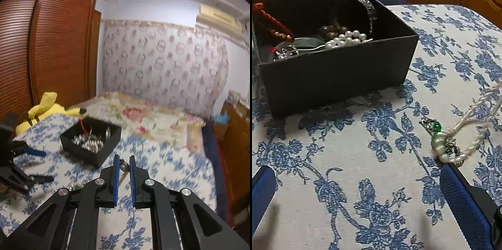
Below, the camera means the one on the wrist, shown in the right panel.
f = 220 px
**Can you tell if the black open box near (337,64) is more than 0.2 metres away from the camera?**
no

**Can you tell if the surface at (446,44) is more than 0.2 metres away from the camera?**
yes

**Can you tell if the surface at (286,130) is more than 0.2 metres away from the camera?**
no

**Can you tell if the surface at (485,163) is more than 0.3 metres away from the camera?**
no

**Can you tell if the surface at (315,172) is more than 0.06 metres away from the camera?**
yes

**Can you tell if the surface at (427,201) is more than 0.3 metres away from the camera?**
no

